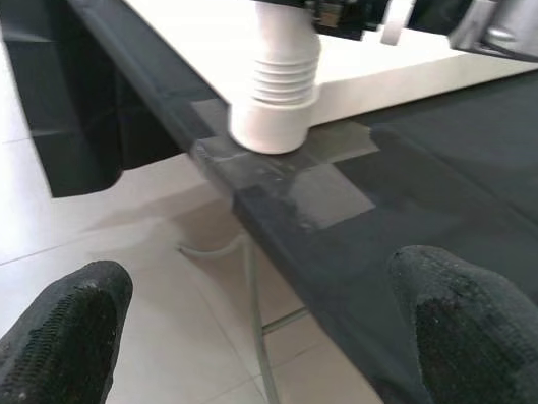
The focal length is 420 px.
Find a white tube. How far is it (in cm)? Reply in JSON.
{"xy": [272, 114], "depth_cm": 24.9}
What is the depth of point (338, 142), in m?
0.280
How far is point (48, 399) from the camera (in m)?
0.061
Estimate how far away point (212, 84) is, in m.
0.309
